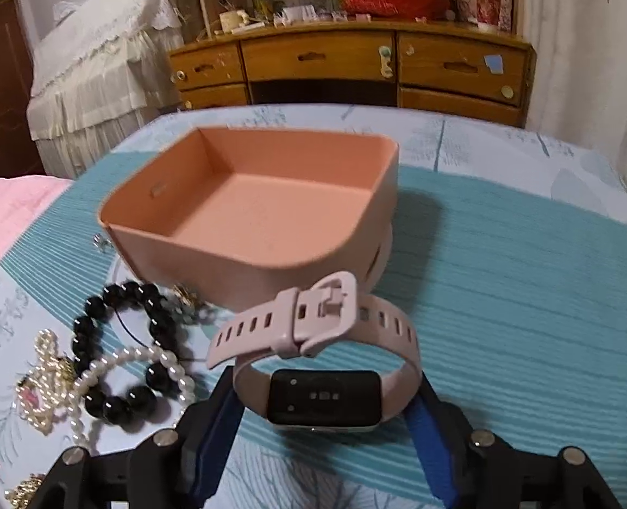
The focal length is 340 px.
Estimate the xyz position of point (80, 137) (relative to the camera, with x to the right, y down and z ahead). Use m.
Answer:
(-1.211, -0.643, 1.347)

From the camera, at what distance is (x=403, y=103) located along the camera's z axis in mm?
837

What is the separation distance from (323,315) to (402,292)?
0.344ft

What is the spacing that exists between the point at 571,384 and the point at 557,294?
0.058m

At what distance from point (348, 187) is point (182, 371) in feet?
0.551

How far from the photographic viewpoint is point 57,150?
153.6 centimetres

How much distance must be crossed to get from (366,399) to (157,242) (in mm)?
125

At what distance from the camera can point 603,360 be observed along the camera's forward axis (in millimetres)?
118

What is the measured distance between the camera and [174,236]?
23.0cm

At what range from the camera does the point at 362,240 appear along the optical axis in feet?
0.504

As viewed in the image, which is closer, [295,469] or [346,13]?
[295,469]

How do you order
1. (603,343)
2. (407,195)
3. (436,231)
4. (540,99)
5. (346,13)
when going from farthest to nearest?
(346,13)
(540,99)
(407,195)
(436,231)
(603,343)

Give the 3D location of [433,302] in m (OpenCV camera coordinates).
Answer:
(0.062, 0.024, 0.163)

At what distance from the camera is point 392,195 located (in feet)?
0.647

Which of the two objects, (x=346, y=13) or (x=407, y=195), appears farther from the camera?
(x=346, y=13)

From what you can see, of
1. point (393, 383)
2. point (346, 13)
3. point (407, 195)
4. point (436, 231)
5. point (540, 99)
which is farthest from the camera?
point (346, 13)

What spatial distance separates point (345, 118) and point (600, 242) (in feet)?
0.931

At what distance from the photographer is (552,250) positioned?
0.178 meters

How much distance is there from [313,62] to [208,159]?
2.485 ft

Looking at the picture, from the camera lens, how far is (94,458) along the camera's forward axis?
60 millimetres

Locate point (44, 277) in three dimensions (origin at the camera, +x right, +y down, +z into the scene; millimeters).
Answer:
(-247, 14, 231)

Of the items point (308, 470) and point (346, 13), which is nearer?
point (308, 470)

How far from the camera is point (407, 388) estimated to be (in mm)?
93
